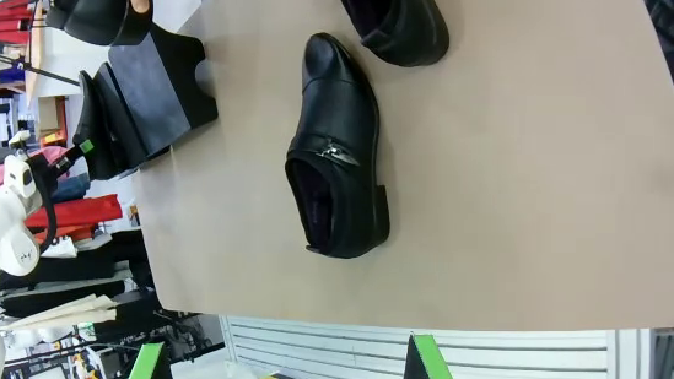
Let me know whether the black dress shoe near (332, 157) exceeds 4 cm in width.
yes
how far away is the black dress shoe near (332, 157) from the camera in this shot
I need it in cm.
47.6 cm
